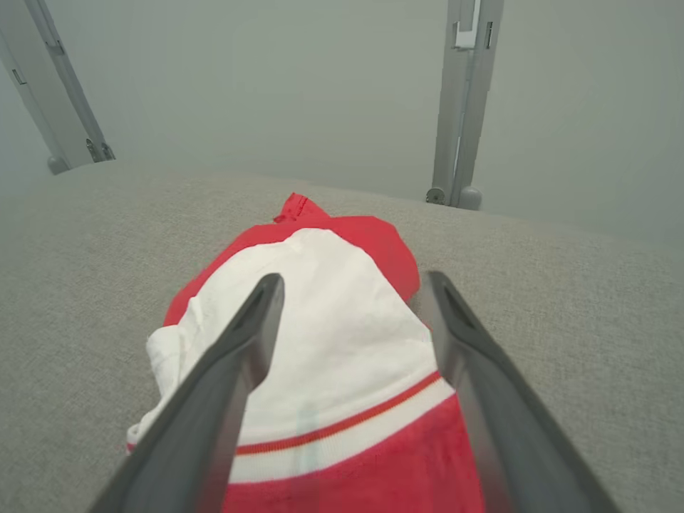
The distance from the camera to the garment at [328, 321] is 15.3 cm.
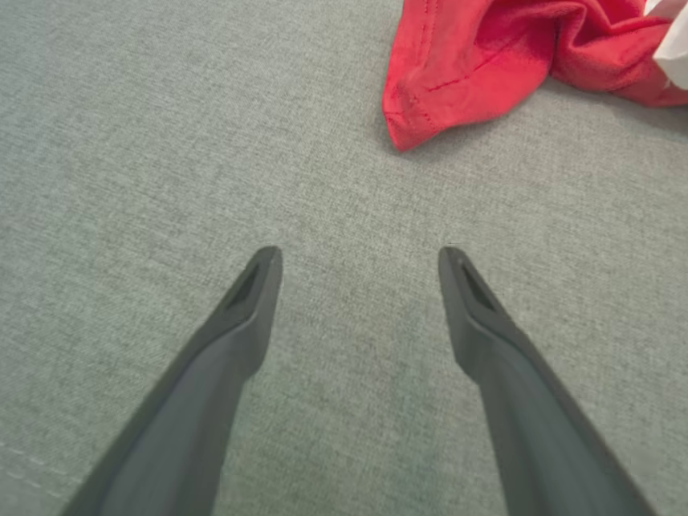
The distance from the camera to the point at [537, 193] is 15.0 cm.
